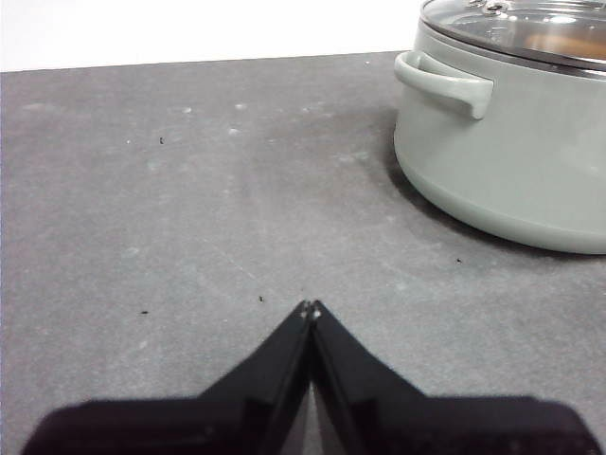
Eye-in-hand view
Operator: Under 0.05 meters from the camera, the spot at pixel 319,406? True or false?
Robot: False.
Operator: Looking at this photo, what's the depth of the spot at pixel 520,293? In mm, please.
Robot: The depth is 293 millimeters.
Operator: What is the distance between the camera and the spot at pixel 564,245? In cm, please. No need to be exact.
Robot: Approximately 30 centimeters.
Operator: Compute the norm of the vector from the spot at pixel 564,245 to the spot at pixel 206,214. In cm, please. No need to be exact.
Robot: approx 27 centimeters
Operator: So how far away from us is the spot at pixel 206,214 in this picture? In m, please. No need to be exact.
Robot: It's about 0.36 meters away.
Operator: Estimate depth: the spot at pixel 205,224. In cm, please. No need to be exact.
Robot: 35 centimeters or so.
